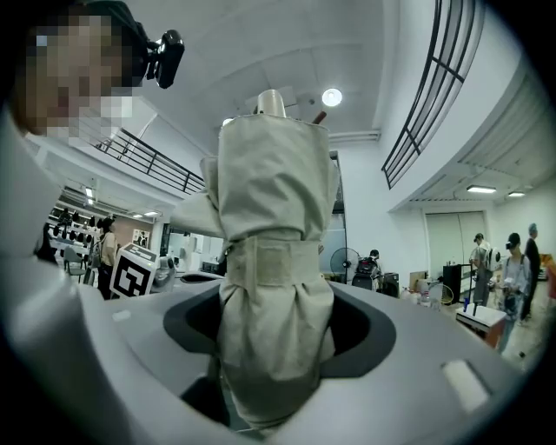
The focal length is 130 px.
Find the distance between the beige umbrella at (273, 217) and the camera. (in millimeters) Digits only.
82
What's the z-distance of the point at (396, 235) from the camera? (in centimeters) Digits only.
257.3
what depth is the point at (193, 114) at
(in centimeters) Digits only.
317.3
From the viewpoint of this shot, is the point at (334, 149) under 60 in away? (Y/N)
N
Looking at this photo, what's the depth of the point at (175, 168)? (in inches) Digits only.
129.8
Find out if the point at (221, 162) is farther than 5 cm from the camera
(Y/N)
Y
